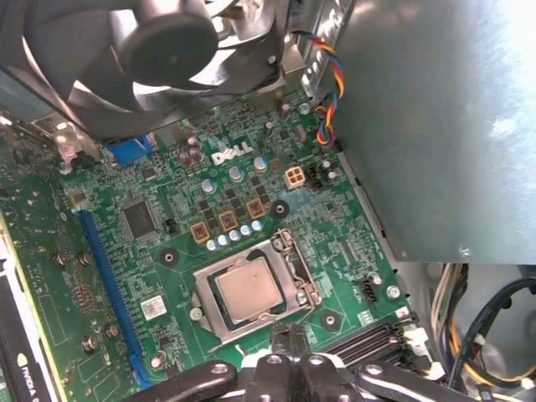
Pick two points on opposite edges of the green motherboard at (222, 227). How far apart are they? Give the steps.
Real size ≈ 18.2 cm
Endpoints: (24, 275), (355, 195)
Size in the image = √((355 − 24)² + (275 − 195)²) = 341 px
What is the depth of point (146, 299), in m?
0.20
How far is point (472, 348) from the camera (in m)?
0.21
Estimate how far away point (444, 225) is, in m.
0.16
